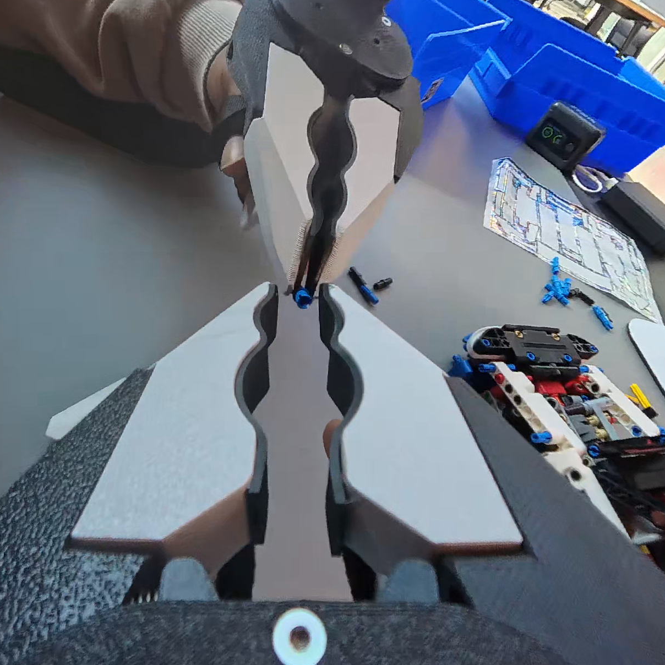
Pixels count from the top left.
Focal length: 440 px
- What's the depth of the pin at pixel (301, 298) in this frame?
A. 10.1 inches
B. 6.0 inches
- B.
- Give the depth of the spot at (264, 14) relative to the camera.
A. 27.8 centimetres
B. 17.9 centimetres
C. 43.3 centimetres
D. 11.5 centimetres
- B.
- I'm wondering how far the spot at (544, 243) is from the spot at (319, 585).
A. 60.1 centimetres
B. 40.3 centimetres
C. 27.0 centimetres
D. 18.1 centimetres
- B.
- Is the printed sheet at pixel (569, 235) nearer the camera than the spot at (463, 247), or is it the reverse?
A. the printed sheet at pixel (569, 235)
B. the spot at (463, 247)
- B.
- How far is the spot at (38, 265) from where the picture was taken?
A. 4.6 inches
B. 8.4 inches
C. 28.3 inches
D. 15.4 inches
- B.
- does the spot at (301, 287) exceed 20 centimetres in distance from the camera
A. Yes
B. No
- B.
